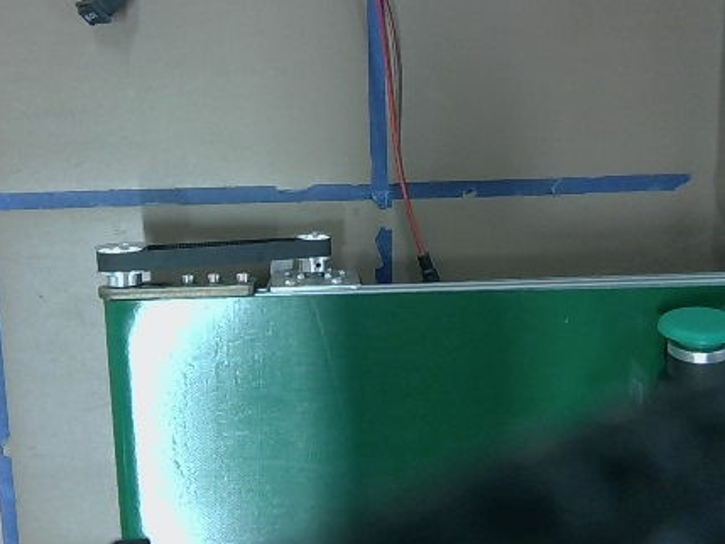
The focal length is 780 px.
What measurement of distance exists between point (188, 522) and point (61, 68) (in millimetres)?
270

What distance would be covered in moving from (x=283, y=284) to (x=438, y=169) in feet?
0.40

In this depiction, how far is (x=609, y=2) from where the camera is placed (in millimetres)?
462

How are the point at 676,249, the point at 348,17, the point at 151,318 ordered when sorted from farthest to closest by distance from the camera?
the point at 676,249 → the point at 348,17 → the point at 151,318

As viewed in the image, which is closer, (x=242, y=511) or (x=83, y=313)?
(x=242, y=511)

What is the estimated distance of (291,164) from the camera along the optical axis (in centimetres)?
46.8

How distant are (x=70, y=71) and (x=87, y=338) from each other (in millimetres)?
161

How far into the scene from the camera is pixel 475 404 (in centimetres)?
41.9

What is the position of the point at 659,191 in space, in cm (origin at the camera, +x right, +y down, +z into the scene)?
(17.9, -4.8, 48.1)

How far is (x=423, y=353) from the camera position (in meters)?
0.41

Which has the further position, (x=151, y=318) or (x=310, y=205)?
(x=310, y=205)

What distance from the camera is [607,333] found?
0.41 m

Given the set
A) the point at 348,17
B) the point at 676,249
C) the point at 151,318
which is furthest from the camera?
the point at 676,249

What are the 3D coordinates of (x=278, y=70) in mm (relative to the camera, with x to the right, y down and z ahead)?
(-50, -119, 459)

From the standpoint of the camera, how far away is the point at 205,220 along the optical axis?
1.543ft

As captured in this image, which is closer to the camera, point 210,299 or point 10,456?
point 210,299

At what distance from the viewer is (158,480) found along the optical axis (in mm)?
417

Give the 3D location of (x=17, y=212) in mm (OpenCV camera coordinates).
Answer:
(-208, -36, 463)

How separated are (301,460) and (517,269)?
0.18m

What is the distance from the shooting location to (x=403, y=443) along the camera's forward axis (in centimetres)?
42.1

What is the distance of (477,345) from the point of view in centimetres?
41.4

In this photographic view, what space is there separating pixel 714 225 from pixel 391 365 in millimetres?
224

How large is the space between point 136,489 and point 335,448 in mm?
110
